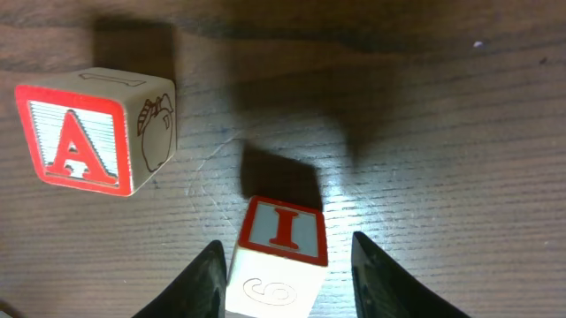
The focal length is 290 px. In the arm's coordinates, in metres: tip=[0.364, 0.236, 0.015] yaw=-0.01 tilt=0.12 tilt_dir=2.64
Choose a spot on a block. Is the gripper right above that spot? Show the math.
Block: pixel (99, 111)
Going straight down, the gripper lands at: (279, 262)
Offset right in the picture ≈ -0.045 m
Offset up in the picture ≈ 0.052 m
Picture right, in the arm's axes = (cos(yaw), sin(yaw)) = (cos(-0.01), sin(-0.01)) = (1.000, -0.010)
Picture up, in the arm's axes = (-sin(yaw), cos(yaw)) = (0.010, 1.000)
Move = offset right × picture right + offset up × picture up = -0.045 × (1.000, -0.010) + 0.052 × (0.010, 1.000) = (-0.044, 0.052) m
Goal = tip + move = (0.364, 0.236) + (-0.044, 0.052) = (0.320, 0.288) m
Distance to move = √((-0.044)² + 0.052²) = 0.068 m
Lined up (within 0.02 m)? 0.068 ≥ 0.02, so no
